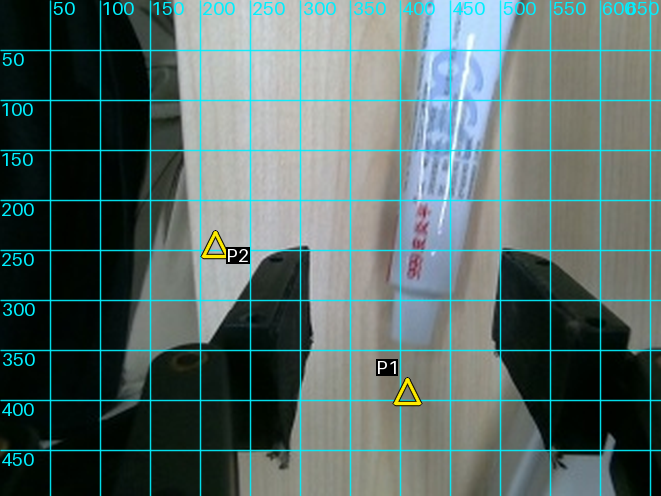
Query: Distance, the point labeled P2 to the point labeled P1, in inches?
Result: about 3.4 inches
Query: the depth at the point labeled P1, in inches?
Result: about 6.3 inches
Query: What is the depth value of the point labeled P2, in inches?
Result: about 6.5 inches
